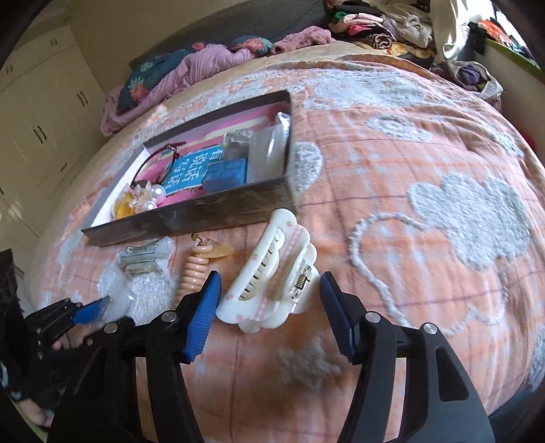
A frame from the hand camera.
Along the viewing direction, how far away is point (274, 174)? 0.164 m
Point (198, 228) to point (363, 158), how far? 0.162 m
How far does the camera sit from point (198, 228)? 0.181 m
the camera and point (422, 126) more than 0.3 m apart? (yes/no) No
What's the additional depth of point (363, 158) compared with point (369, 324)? 0.103 m
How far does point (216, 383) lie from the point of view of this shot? 0.103 m
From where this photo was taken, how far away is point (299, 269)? 0.112 m
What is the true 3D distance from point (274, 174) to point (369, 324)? 0.129 m
